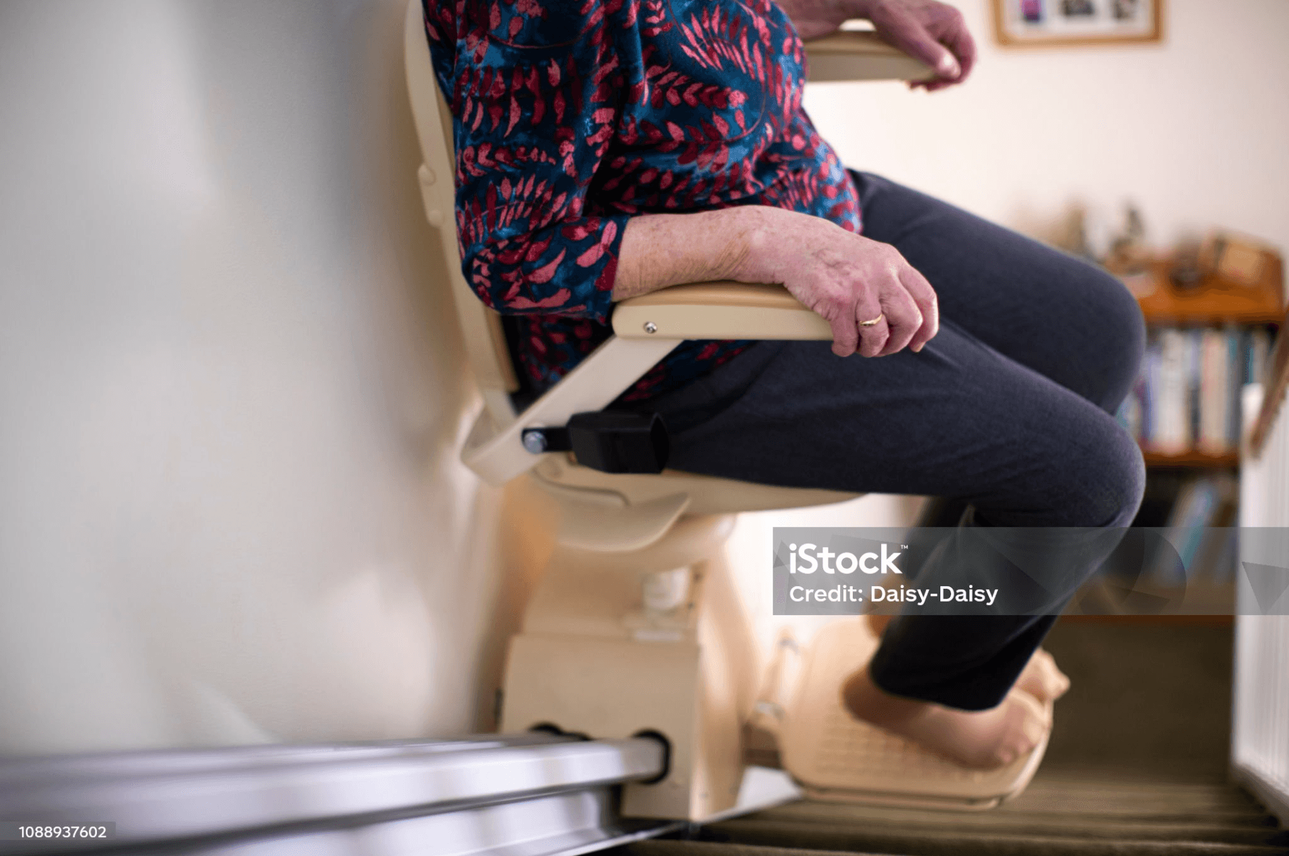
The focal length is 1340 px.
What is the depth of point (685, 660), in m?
1.62
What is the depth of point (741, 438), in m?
1.39
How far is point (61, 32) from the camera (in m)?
1.03
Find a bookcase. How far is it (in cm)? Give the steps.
Pixel: (1199, 416)
Edge pixels: (1176, 615), (1212, 272)
Size in pixels = √((1212 - 1176)² + (615 - 272)²) = 345 px
Physical size ≈ 74.8 cm
Distance from the camera = focal length × physical size / size in pixels = 1340 × 74.8 / 345 = 290.5 cm
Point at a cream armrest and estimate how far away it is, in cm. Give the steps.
Pixel: (639, 357)
Edge pixels: (462, 453), (779, 285)
Size in pixels = √((779 - 462)² + (453 - 285)²) = 359 px
Physical size ≈ 32.7 cm
Distance from the camera = focal length × physical size / size in pixels = 1340 × 32.7 / 359 = 122.1 cm
